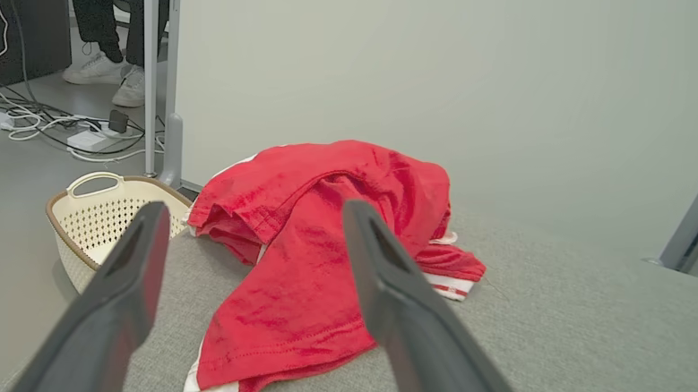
- distance camera the garment at (310, 270)
Report lengths in cm. Just the number.
= 28.8
- distance camera the surface at (56, 272)
Report lengths in cm. Just the number.
= 83.0
- distance camera the surface at (176, 273)
Report lengths in cm. Just the number.
= 33.1
- distance camera the surface at (0, 197)
Report lengths in cm. Just the number.
= 100.7
- distance camera the surface at (589, 270)
Report lengths in cm. Just the number.
= 45.8
- distance camera the surface at (590, 141)
Report lengths in cm. Just the number.
= 78.3
- Please tell me the depth of the surface at (598, 143) as seen from the camera. Report lengths in cm. Just the number.
= 78.2
- What depth would a depth sensor at the camera report for the surface at (92, 82)? Report lengths in cm. Just the number.
= 184.0
